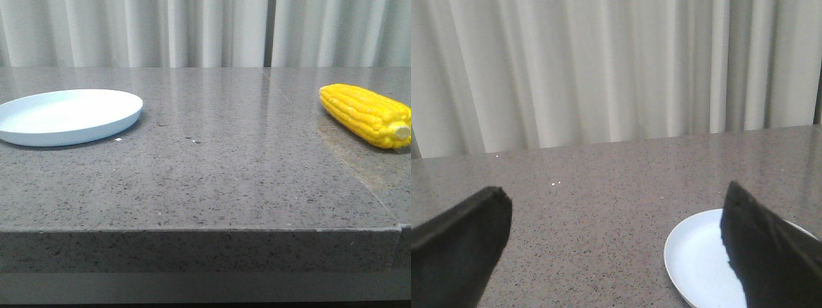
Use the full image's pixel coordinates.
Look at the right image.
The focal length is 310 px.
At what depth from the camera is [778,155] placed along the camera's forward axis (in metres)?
0.618

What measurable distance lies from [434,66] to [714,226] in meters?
0.670

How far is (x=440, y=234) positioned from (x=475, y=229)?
1.3cm

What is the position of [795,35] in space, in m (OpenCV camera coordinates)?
(0.388, -0.227, 0.691)

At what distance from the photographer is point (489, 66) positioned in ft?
2.316

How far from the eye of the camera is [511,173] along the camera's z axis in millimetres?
648

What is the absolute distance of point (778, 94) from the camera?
2.455ft

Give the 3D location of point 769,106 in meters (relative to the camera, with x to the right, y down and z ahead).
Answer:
(0.369, -0.080, 0.767)

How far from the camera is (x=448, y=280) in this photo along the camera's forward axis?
0.244 ft

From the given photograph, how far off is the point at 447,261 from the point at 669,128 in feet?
2.292

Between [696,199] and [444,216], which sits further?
[696,199]

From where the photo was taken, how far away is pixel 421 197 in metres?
0.588

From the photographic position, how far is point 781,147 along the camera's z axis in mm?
643

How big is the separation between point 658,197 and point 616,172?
12.3 cm

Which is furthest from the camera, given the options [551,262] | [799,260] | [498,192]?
[551,262]

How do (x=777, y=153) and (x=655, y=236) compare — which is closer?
(x=655, y=236)

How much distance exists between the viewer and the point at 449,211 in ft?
0.267
